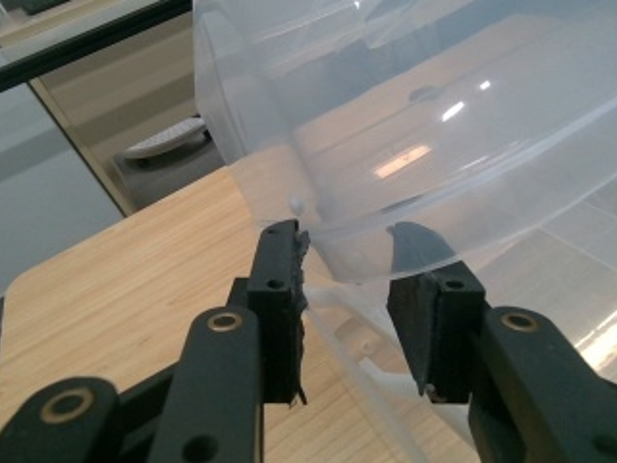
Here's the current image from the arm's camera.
the point at <238, 269> camera range: 39 centimetres
the point at <120, 340> vs the point at <87, 261> nearer: The point at <120, 340>
the point at <14, 377> camera distance: 36 centimetres
measured depth of the point at <49, 247>: 142 centimetres
camera depth of the point at <205, 292>: 38 centimetres
